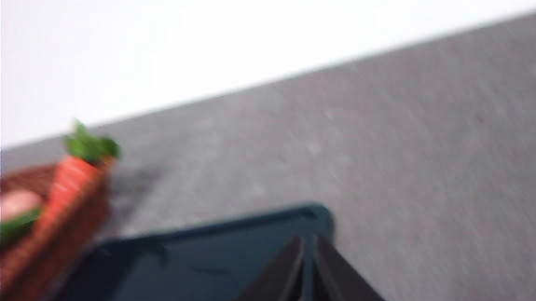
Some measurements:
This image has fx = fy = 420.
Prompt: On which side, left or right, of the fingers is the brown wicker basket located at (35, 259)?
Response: Left.

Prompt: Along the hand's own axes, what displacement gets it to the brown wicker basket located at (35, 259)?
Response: Left by 24.8 centimetres, down by 16.5 centimetres and forward by 21.9 centimetres.

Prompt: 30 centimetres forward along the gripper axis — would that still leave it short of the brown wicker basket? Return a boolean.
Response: False

